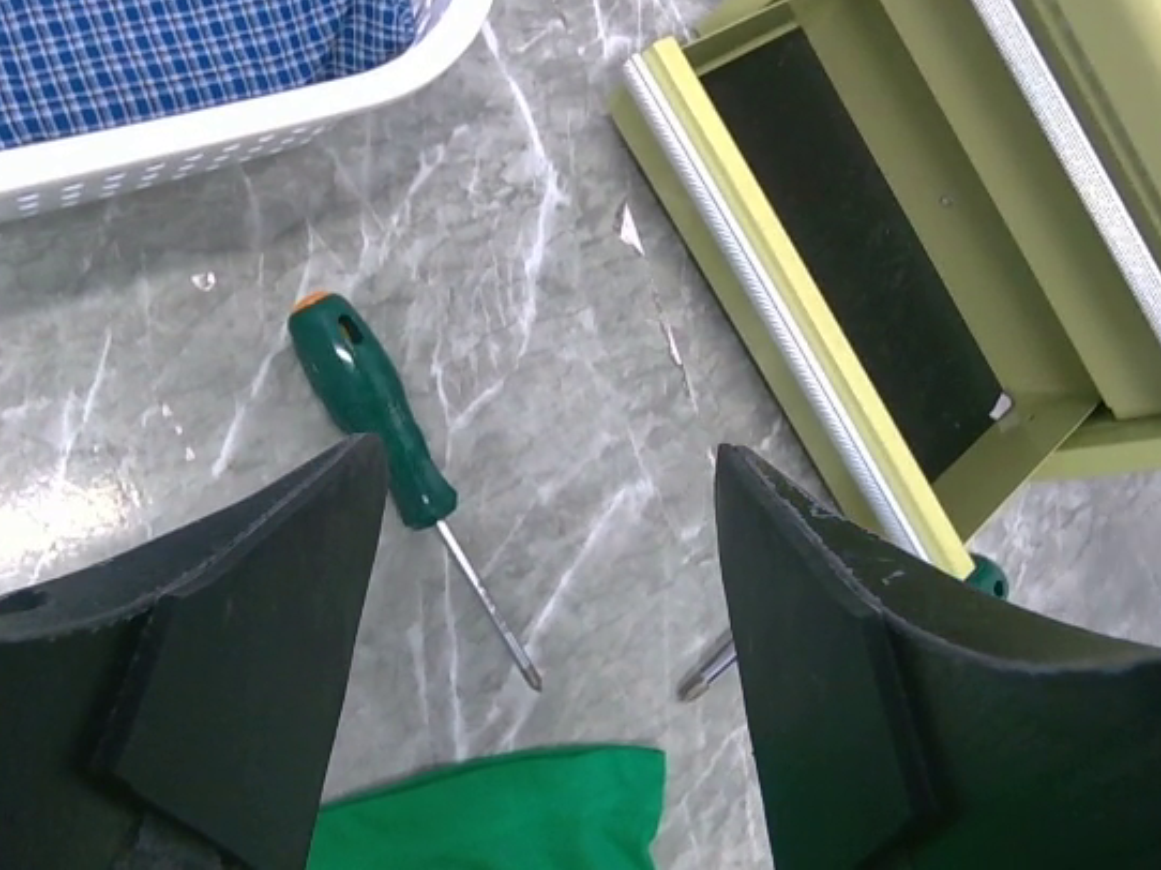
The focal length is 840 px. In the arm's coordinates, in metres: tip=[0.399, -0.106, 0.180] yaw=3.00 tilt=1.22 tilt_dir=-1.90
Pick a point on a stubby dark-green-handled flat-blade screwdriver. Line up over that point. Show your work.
Stubby dark-green-handled flat-blade screwdriver: at (343, 361)
Where the gripper would land: (348, 532)
Offset right in the picture ≈ -0.012 m
Offset up in the picture ≈ 0.054 m
Picture right, in the arm's axes = (cos(yaw), sin(yaw)) = (cos(3.00), sin(3.00)) = (-0.990, 0.141)
Picture up, in the arm's axes = (-sin(yaw), cos(yaw)) = (-0.141, -0.990)
Move = offset right × picture right + offset up × picture up = -0.012 × (-0.990, 0.141) + 0.054 × (-0.141, -0.990) = (0.004, -0.055) m
Goal = tip + move = (0.399, -0.106) + (0.004, -0.055) = (0.403, -0.161) m
Distance to move = √(0.004² + (-0.055)²) = 0.055 m
Lined up to begin with (within 0.02 m)? 0.055 ≥ 0.02, so no
